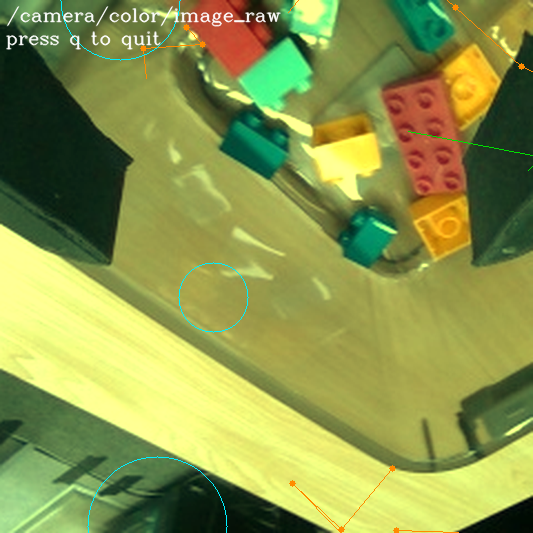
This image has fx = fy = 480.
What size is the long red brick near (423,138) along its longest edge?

about 6.4 cm

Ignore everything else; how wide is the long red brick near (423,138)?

about 3.0 cm

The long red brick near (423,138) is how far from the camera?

about 24.6 cm

